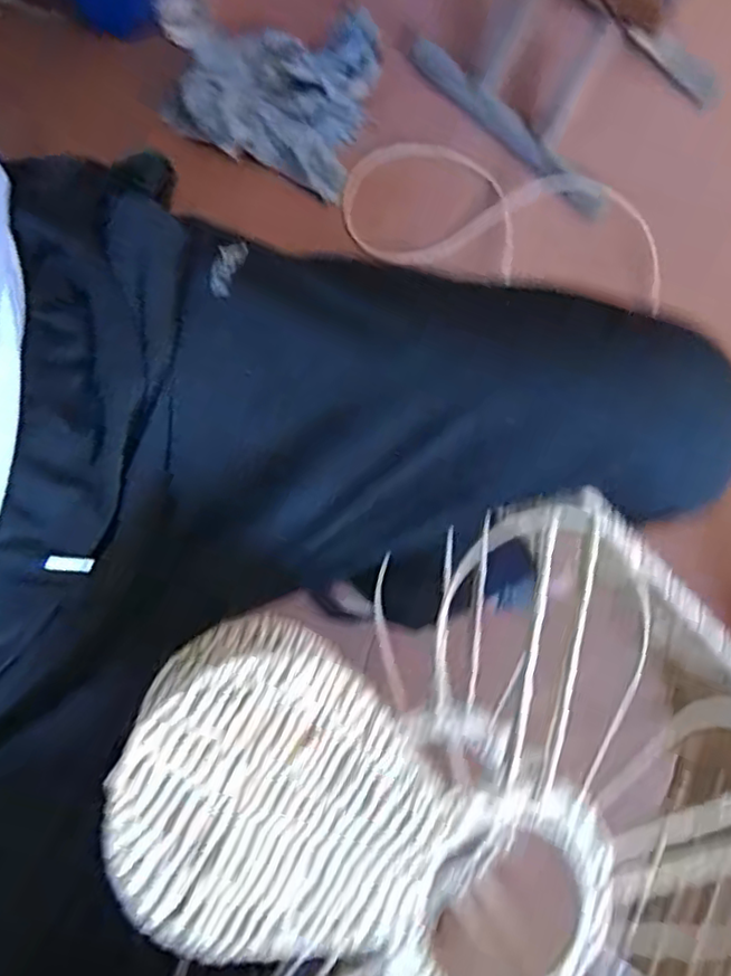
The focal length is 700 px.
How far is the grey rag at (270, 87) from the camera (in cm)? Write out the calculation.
Edges: (162, 107), (365, 107)
Actual span ≈ 24.4 cm
Span in pixels = 365 − 162 = 203 px
Distance from the camera = focal length × actual span ÷ span in pixels = 700 × 24.4 ÷ 203 = 84.1 cm
